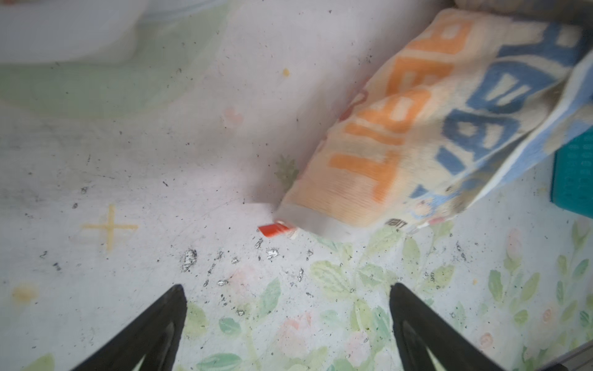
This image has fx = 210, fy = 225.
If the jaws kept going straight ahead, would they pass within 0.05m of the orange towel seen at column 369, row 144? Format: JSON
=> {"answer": false}
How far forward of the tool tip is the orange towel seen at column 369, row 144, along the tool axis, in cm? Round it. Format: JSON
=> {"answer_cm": 7}
